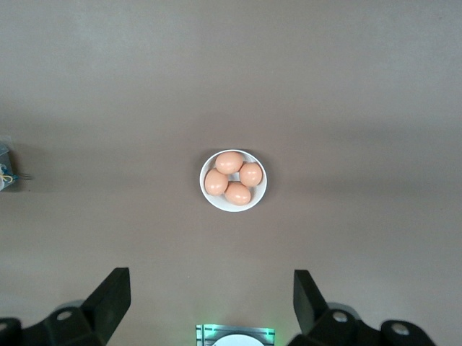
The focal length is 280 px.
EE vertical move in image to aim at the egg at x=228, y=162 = Up
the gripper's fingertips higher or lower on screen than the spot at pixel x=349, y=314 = Higher
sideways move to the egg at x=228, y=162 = 0.6 cm to the right
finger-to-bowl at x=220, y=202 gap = 35.6 cm
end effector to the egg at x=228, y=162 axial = 32.2 cm
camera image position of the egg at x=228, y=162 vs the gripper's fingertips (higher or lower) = Higher
